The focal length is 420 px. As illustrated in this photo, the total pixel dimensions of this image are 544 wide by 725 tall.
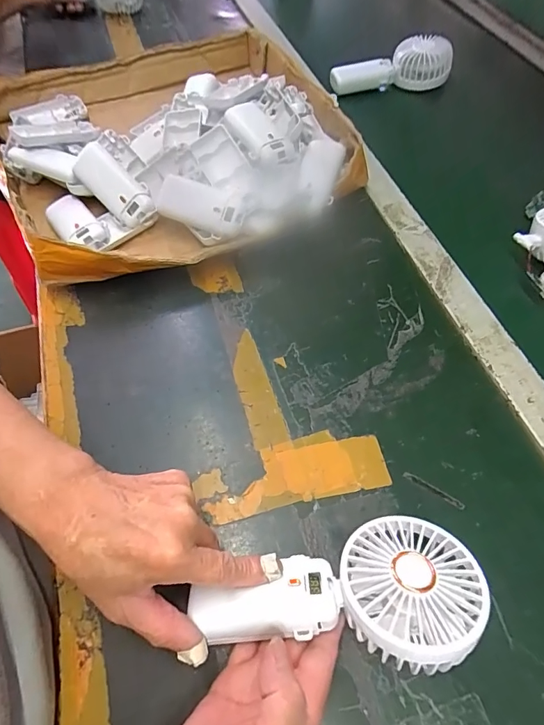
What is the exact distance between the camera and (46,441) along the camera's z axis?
0.271 meters

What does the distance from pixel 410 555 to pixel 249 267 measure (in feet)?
1.017

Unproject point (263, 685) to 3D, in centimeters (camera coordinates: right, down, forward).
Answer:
(-0.4, 16.4, 21.4)

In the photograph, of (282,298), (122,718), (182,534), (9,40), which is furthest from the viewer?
(9,40)

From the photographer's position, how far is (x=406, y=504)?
0.337 metres

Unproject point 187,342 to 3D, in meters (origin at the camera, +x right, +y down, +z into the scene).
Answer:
(-0.083, -0.020, 0.415)

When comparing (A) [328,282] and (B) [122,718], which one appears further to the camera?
(A) [328,282]

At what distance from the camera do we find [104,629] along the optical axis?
29.3 cm

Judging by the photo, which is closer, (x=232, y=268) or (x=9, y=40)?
(x=232, y=268)

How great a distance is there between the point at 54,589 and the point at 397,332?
36.2cm

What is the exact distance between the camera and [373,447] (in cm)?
36.0

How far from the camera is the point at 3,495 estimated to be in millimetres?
249

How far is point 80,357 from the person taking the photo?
1.331 ft

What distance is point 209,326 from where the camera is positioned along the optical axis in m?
0.425

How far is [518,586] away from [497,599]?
2.1 centimetres

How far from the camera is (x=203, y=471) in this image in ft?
1.151

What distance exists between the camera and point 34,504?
0.245 metres

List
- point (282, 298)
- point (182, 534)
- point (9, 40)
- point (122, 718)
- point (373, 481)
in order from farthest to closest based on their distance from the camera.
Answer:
point (9, 40) → point (282, 298) → point (373, 481) → point (122, 718) → point (182, 534)

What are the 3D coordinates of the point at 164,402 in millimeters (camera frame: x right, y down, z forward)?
(-98, 37, 385)

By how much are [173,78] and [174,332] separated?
45.9 cm

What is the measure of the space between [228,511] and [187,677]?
10.8 centimetres

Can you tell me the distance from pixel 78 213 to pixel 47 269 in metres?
0.106

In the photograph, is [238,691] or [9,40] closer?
[238,691]
